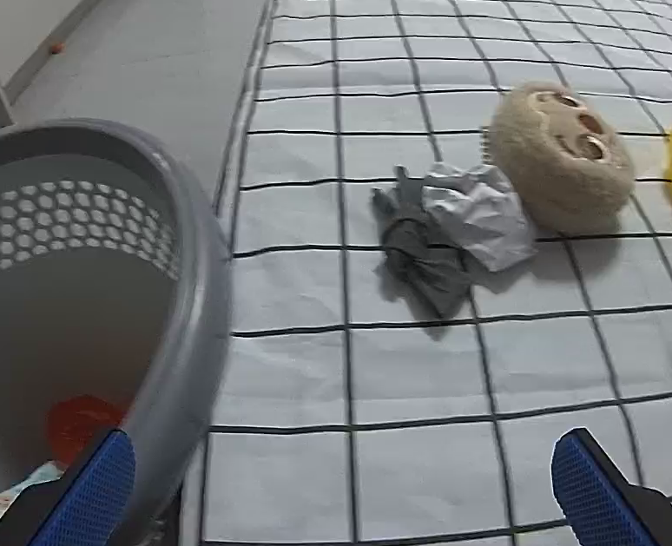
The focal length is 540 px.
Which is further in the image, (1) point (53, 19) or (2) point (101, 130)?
(1) point (53, 19)

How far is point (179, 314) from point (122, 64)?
1391 mm

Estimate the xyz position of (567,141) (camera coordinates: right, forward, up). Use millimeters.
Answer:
(92, 193, 53)

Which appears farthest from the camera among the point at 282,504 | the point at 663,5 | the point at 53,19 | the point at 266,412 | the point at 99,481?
the point at 53,19

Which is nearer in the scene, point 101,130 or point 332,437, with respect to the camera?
point 332,437

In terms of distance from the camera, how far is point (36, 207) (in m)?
0.293

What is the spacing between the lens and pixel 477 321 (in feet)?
0.620

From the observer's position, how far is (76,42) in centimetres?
145.8

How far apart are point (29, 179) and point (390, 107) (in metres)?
0.215

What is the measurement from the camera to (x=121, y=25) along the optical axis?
150.9 cm

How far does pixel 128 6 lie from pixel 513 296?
74.53 inches

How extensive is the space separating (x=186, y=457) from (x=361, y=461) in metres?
0.055

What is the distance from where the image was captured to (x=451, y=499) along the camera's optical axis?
148 mm

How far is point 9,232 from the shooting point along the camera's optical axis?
0.977 feet

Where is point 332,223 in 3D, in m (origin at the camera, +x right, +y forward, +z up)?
(-0.002, 0.224, 0.021)

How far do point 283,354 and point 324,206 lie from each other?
0.244ft

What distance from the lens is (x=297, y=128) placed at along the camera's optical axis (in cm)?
26.9

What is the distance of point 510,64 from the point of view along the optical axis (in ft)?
1.014

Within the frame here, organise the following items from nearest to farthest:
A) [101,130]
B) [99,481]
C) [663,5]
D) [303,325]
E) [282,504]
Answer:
[99,481] < [282,504] < [303,325] < [101,130] < [663,5]

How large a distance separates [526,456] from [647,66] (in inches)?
12.01

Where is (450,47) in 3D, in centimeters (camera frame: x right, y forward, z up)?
(7.5, 32.4, 14.9)

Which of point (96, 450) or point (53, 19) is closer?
point (96, 450)

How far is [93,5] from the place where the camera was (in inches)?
63.67
